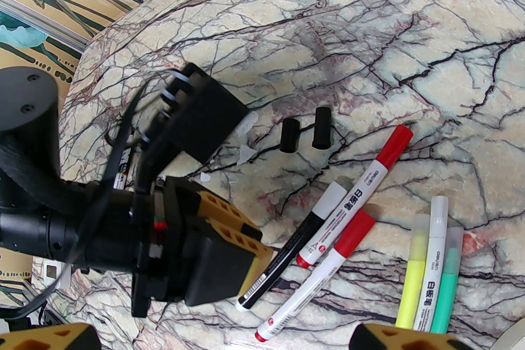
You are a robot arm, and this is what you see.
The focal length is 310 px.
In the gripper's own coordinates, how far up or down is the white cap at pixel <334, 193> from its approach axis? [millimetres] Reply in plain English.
In the end effector's frame, the vertical correction needed to align with the white cap at pixel <334, 193> is 37 millimetres down.
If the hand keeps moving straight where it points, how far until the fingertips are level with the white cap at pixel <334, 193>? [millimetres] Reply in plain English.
Depth-wise, along the approach, the white cap at pixel <334, 193> lies in front of the fingers by 145 millimetres.
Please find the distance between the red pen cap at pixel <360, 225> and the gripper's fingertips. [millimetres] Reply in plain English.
From the fingertips, the distance to the red pen cap at pixel <360, 225> comes to 162 millimetres.
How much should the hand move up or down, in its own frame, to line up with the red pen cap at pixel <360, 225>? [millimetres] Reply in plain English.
The up/down offset of the red pen cap at pixel <360, 225> from the tool axis, in the gripper's frame, is 49 millimetres down.
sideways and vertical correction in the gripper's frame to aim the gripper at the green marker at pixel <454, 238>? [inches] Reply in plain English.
In the end effector's frame, pointing the fingers straight at the green marker at pixel <454, 238> calls for a shift of 6.5 inches right and 1.4 inches down.
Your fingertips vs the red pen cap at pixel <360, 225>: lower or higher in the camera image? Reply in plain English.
The fingertips are lower in the camera image.
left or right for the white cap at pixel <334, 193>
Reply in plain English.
The white cap at pixel <334, 193> lies to the gripper's right.
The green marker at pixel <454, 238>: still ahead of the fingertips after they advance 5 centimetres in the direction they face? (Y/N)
Y
